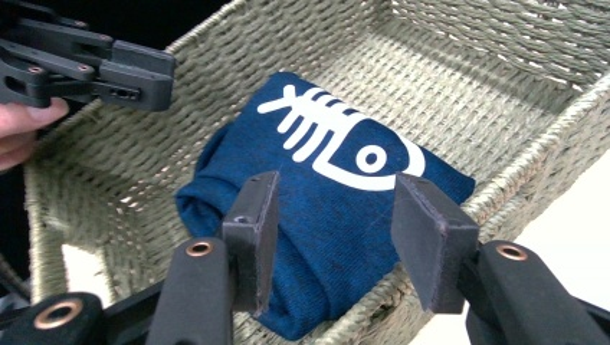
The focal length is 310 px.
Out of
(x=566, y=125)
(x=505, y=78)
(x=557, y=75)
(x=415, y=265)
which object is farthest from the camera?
(x=505, y=78)

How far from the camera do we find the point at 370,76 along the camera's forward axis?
1.106 feet

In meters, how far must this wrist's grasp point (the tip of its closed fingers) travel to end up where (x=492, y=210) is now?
0.07

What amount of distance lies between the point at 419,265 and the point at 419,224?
1.1cm

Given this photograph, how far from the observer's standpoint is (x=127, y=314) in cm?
6.1

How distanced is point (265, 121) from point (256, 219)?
0.21m

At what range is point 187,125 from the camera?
313 mm

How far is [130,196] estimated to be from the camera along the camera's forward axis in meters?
0.32

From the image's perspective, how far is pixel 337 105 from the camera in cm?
25.0

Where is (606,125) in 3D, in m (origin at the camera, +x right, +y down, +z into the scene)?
(0.168, -0.026, 0.173)

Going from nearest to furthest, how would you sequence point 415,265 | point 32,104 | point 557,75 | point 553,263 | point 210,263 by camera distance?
point 210,263
point 415,265
point 32,104
point 553,263
point 557,75

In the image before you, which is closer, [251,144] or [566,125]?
[566,125]

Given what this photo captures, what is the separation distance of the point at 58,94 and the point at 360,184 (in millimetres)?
187

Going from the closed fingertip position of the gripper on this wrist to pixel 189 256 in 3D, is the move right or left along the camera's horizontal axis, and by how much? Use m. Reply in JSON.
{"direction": "left", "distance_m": 0.033}

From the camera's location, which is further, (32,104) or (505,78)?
(505,78)

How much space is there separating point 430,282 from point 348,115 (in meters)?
0.18

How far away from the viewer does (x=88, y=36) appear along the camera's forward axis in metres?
0.21

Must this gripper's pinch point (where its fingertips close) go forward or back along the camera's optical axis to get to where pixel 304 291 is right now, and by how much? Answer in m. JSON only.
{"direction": "forward", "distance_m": 0.069}

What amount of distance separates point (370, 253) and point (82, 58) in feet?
0.77

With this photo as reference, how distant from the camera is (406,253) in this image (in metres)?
0.09

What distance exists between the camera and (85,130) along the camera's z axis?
0.854 ft

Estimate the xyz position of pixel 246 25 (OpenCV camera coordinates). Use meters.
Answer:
(-0.053, -0.136, 0.287)

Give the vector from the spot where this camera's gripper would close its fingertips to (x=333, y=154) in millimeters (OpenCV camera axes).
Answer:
(12, -20, 117)

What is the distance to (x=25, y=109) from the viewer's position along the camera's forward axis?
0.19 metres

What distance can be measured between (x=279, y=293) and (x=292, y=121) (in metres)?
0.14

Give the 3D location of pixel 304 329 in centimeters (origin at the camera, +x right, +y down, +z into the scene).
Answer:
(0.0, 8.8, 17.4)

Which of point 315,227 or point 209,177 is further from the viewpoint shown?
point 209,177
